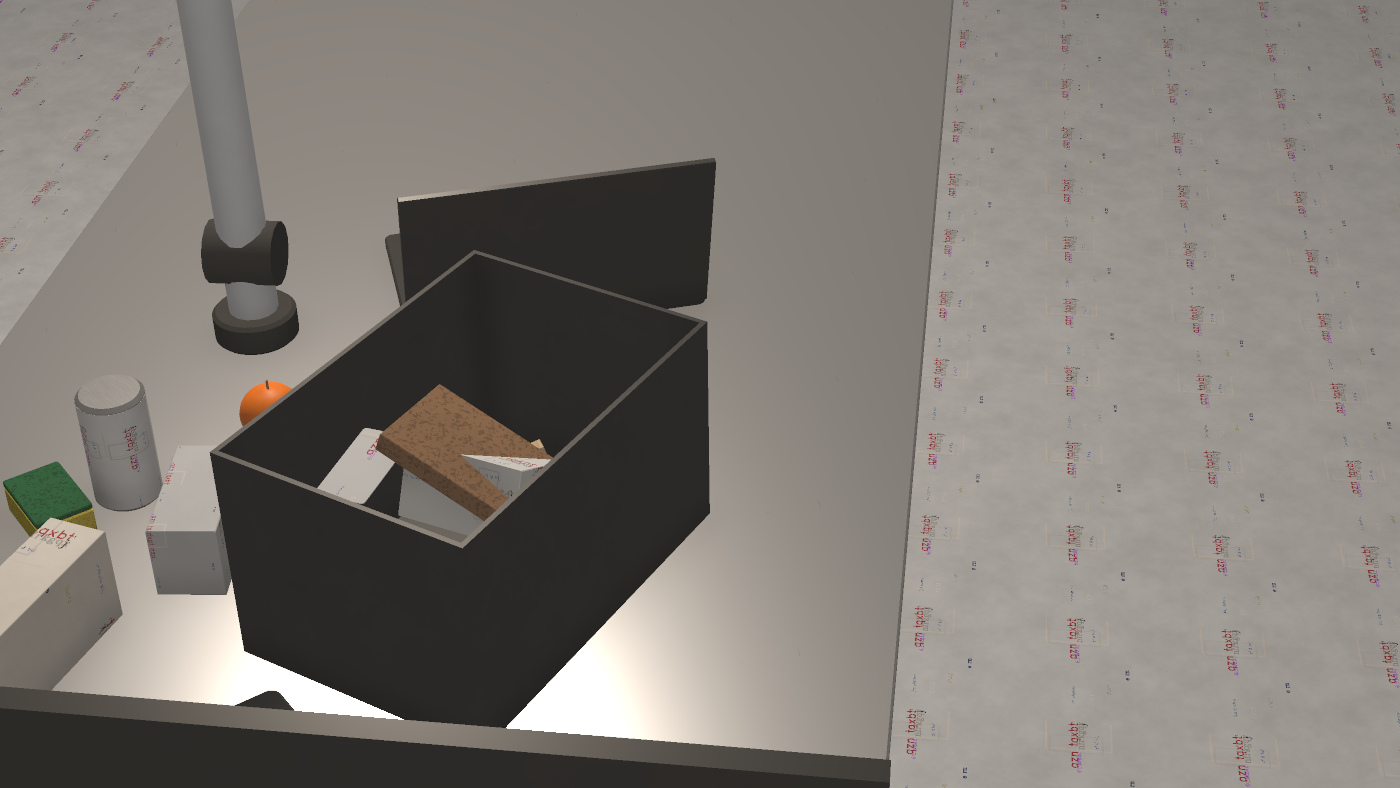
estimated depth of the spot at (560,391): 2.1 m
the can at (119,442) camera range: 2.1 m
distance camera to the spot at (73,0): 4.8 m
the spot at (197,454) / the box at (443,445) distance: 0.3 m
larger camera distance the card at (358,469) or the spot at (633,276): the spot at (633,276)
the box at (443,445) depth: 1.9 m
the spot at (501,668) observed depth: 1.8 m
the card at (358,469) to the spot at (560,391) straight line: 0.3 m
